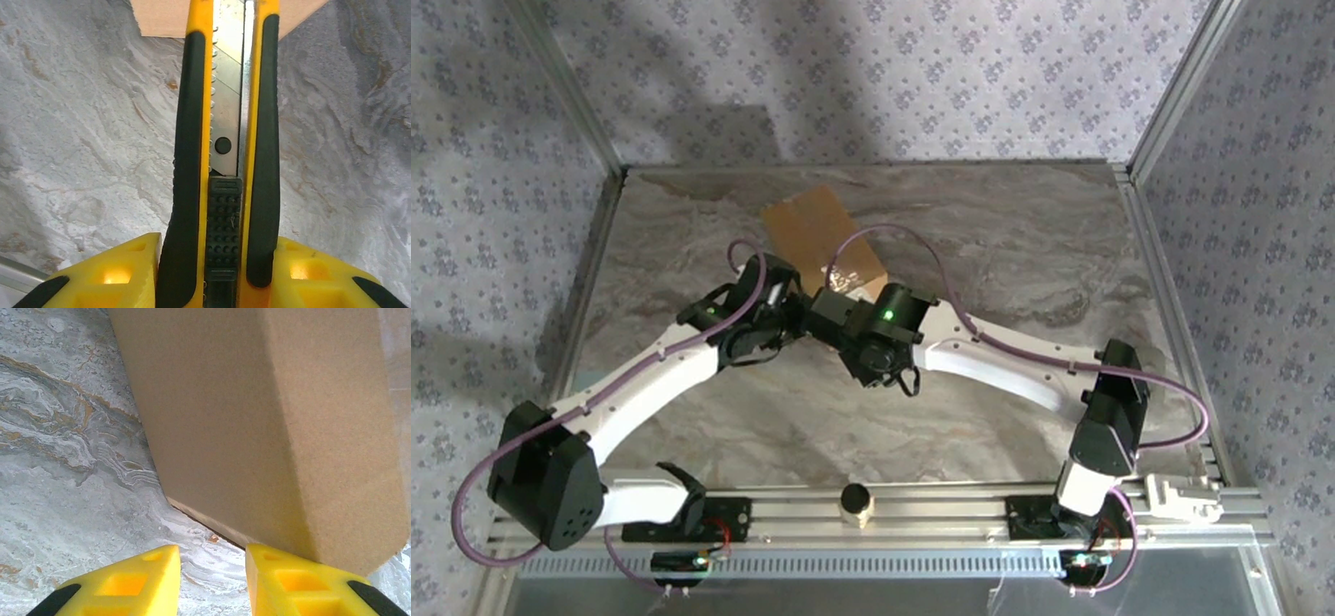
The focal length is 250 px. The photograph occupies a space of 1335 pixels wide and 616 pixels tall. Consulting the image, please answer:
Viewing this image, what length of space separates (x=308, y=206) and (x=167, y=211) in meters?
0.160

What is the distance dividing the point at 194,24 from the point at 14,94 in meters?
0.222

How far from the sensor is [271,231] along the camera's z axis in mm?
77

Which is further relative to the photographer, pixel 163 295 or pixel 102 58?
pixel 102 58

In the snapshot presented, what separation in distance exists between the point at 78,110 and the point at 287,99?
20.9 centimetres

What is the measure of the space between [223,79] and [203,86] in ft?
0.033

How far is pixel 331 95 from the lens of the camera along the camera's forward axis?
10.81 inches

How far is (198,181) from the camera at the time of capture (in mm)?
75

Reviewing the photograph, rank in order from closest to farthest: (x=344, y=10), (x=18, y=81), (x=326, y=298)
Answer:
(x=326, y=298), (x=18, y=81), (x=344, y=10)

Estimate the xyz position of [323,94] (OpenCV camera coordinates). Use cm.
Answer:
(12.8, -6.6, 27.3)

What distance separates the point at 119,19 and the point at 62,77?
0.074 metres

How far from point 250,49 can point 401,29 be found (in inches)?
12.13

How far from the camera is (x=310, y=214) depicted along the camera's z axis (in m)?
0.288

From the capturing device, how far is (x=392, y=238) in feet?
1.027

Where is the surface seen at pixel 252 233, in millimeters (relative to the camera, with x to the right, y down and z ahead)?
(14, 24, 76)

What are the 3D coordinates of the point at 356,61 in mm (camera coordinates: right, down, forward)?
(167, -103, 275)

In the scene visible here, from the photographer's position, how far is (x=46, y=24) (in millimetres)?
218

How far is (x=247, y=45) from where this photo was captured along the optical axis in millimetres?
79

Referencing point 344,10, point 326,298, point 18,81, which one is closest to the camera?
point 326,298

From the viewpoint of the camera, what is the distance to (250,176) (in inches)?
3.02

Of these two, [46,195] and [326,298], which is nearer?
[326,298]

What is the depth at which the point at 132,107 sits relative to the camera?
0.784 ft

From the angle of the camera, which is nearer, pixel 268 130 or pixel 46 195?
pixel 268 130
